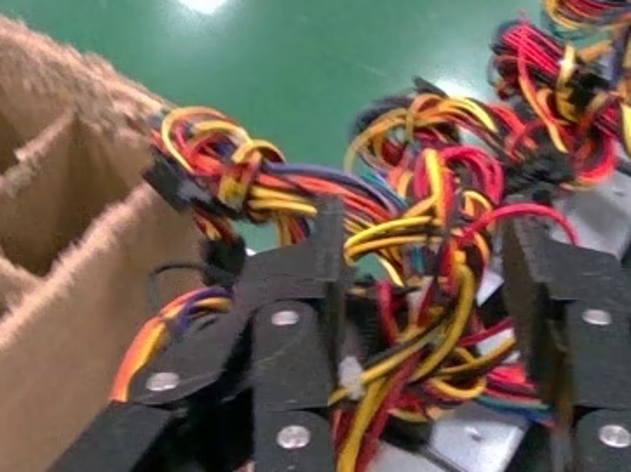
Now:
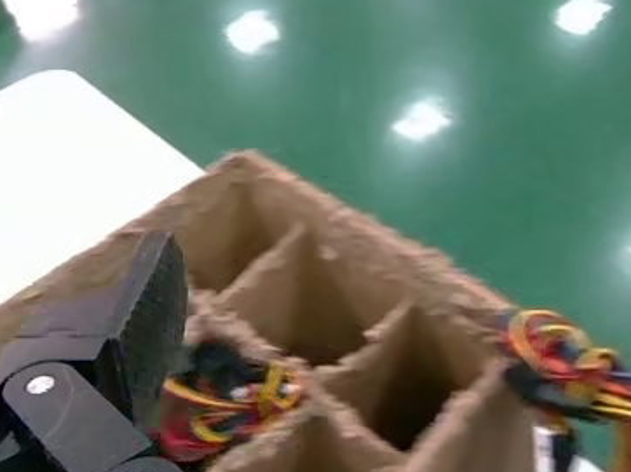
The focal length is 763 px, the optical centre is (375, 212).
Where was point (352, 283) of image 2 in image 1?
[11, 103]
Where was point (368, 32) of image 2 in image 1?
out of view
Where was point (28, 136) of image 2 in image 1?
out of view
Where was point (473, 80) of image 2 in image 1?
out of view
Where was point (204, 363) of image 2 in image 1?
out of view
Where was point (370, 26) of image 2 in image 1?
out of view
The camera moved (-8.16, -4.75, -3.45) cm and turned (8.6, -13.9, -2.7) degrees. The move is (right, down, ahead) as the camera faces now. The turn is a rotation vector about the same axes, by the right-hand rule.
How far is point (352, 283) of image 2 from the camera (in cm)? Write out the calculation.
In image 1: (11, 103)
Lens distortion: small
With the camera's turn undone = (11, 103) rotated by (-8.6, 13.9, 2.7) degrees = (223, 211)
Parallax in x = 223 - 352 = -129 px
Pixels from centre = 223 - 375 = -152 px
Depth = (focal length * move right - pixels from centre * move ahead) / parallax = (763 * (-8.16) - (-152) * (-3.45)) / (-129) = (-6226.08 - 524.4) / (-129) = -6750.48 / (-129) = 52.3 cm
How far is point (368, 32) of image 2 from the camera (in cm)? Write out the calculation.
In image 1: out of view, so can't triangulate
Estimated depth ≈ 253.8 cm
